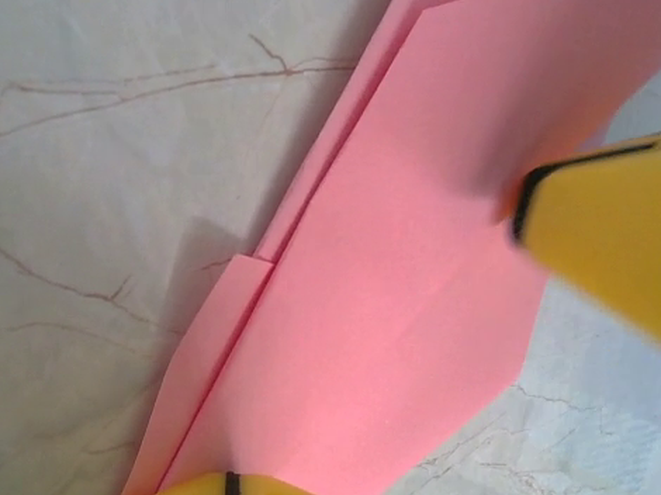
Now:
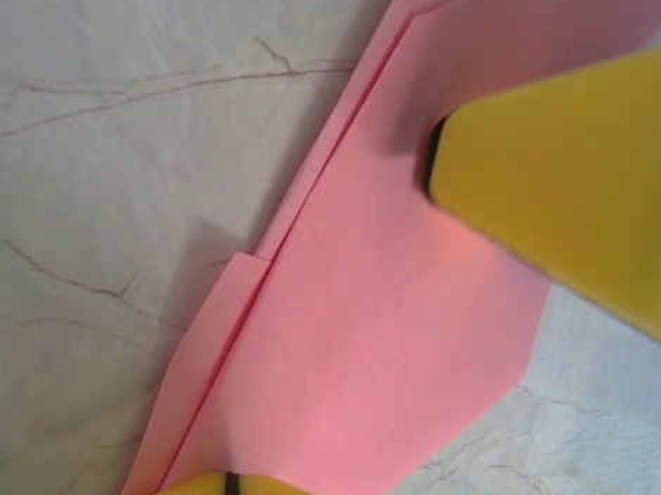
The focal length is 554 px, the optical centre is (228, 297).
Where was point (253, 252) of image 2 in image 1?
[253, 253]
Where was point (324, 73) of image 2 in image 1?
[320, 72]
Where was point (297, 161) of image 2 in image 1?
[292, 161]
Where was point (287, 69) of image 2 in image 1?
[283, 68]
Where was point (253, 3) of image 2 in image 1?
[249, 0]
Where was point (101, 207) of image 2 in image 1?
[93, 209]
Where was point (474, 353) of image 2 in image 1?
[469, 353]
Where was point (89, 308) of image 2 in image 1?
[80, 312]
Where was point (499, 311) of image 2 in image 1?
[494, 310]
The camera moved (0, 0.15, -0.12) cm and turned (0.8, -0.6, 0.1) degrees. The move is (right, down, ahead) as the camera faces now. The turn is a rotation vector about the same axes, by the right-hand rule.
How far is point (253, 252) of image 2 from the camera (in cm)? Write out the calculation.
In image 1: (253, 253)
Lens distortion: small
Without the rotation = (253, 253) rotated by (-0.8, 0.6, -0.1) degrees = (259, 261)
Parallax in y = 261 - 252 = 9 px, too small to triangulate
Depth by eye ≈ 8.4 cm
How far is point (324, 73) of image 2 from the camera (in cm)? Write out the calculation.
In image 1: (320, 72)
Lens distortion: small
Without the rotation = (320, 72) rotated by (-0.8, 0.6, -0.1) degrees = (325, 80)
Parallax in y = 80 - 73 = 7 px, too small to triangulate
Depth by eye ≈ 8.2 cm
